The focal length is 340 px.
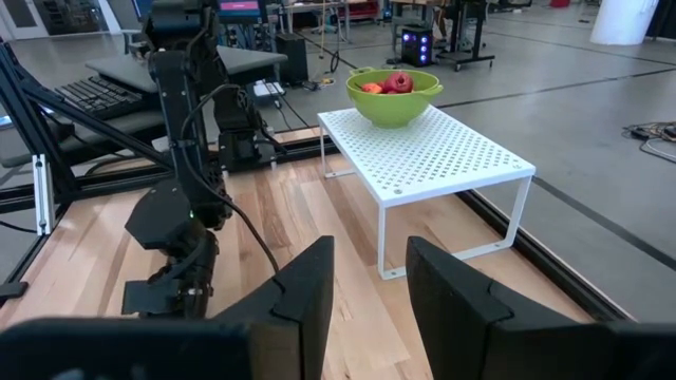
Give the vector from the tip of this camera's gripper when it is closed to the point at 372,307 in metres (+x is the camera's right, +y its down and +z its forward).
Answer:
(0.030, 0.131, 0.327)

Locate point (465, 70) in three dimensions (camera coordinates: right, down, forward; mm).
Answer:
(1782, -1719, 4863)

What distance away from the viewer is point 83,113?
0.62m

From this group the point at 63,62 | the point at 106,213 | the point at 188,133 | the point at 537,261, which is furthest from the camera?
the point at 63,62

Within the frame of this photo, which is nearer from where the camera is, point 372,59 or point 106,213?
point 106,213

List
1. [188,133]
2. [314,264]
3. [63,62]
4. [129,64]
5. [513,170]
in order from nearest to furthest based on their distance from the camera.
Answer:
[314,264]
[188,133]
[513,170]
[129,64]
[63,62]

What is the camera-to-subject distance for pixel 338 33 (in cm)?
520.7

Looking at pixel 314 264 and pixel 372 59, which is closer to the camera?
pixel 314 264

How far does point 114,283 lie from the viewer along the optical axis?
0.49m

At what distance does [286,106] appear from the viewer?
3.53m

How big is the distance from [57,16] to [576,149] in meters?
6.73

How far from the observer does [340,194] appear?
2.177 ft

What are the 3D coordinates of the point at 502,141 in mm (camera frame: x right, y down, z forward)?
(1399, -420, 2945)

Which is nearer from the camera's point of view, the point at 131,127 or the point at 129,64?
the point at 131,127

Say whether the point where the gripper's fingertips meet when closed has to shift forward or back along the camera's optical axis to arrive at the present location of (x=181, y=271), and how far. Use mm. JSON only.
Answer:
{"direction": "forward", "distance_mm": 258}

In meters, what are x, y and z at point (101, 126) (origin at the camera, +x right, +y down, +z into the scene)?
(-0.446, -0.120, 0.634)

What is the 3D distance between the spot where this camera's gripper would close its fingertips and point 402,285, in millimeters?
379

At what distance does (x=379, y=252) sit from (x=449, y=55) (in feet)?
16.53

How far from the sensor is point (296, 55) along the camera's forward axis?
3.96m

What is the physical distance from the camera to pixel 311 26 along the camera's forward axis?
5.33 m

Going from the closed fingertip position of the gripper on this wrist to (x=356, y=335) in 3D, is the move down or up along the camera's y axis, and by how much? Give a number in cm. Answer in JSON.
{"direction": "down", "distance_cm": 15.3}

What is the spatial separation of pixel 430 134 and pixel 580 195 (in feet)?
7.22

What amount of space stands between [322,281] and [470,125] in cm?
347.8

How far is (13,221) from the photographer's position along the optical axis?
63.6cm

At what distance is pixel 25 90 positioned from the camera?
57.2 cm

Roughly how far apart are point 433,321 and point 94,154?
95.2 centimetres

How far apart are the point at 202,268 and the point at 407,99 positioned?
1.192 ft
